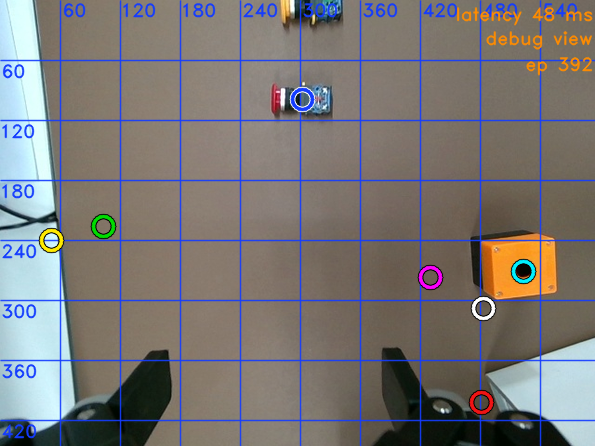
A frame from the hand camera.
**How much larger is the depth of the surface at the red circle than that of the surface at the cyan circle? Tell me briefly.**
Roughly 88 mm.

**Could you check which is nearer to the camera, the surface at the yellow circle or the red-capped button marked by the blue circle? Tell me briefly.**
That's the red-capped button marked by the blue circle.

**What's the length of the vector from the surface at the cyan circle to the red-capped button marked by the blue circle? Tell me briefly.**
360 mm or so.

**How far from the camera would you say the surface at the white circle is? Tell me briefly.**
523 mm or so.

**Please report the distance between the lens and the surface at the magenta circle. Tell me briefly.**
It's about 519 mm away.

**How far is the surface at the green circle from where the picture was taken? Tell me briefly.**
It's roughly 523 mm from the lens.

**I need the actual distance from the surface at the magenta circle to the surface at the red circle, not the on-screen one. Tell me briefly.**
Somewhere around 218 mm.

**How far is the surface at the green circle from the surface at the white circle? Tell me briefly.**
My estimate is 569 mm.

